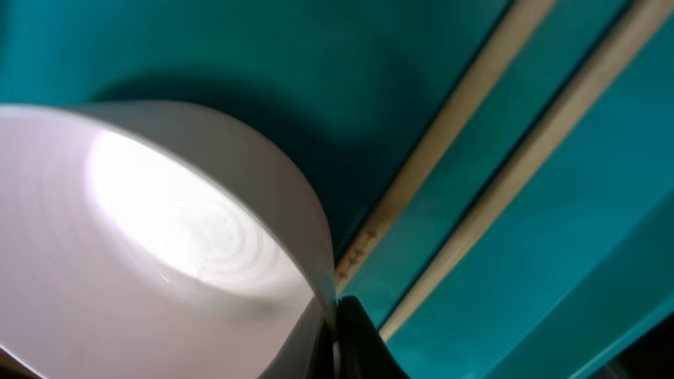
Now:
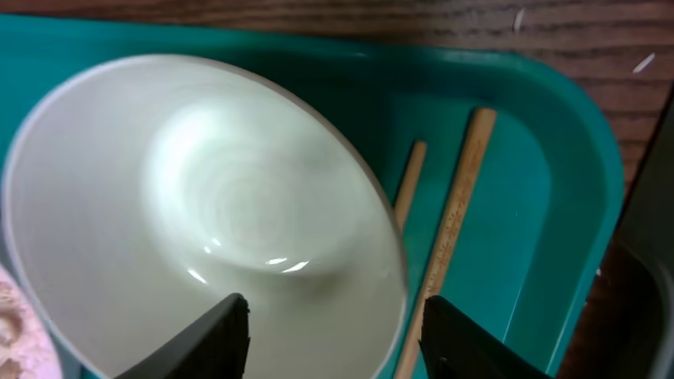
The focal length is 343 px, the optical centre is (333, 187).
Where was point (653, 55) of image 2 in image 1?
out of view
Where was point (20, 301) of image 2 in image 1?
out of view
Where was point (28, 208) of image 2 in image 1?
out of view
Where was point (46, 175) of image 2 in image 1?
out of view
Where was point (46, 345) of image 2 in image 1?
out of view
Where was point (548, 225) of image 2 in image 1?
out of view
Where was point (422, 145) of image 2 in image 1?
out of view
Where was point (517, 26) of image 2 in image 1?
out of view
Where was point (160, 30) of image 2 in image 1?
out of view
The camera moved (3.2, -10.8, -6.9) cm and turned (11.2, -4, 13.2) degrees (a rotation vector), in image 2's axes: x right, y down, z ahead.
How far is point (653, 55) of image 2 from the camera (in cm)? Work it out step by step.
In image 1: out of view, so can't triangulate
Depth: about 10.5 cm
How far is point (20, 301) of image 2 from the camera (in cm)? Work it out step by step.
In image 1: out of view, so can't triangulate
Depth: about 17.1 cm
